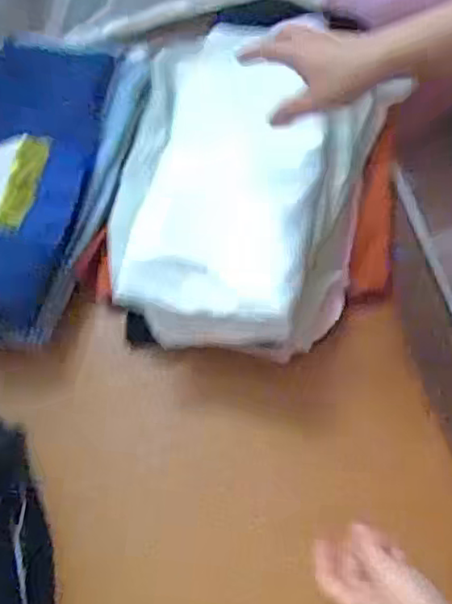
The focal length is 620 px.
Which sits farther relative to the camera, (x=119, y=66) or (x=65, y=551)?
(x=119, y=66)

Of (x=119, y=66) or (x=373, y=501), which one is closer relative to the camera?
(x=373, y=501)

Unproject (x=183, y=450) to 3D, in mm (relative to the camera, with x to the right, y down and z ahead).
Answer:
(-47, 165, 681)

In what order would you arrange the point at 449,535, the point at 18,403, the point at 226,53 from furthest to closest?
1. the point at 226,53
2. the point at 18,403
3. the point at 449,535

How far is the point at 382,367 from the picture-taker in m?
0.691

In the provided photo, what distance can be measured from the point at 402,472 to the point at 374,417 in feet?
0.213

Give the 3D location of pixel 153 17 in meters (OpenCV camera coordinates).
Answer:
(-0.102, -0.401, 0.896)

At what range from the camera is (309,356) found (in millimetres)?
683

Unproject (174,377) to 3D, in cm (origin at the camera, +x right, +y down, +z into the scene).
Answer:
(-5.7, 8.5, 69.0)

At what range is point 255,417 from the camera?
0.678 m

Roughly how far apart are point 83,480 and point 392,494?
339 mm

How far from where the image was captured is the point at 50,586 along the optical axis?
65.7 cm

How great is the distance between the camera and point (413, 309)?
697mm

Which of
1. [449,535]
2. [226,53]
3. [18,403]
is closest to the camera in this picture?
[449,535]

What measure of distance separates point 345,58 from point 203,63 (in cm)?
33.4

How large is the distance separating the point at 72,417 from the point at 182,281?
8.71 inches

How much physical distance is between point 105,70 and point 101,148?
0.370 feet

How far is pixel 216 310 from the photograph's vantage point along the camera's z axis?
0.600 m

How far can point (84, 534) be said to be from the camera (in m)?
0.671

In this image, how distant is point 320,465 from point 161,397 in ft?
0.623

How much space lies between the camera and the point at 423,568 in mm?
630

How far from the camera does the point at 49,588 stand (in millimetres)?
656
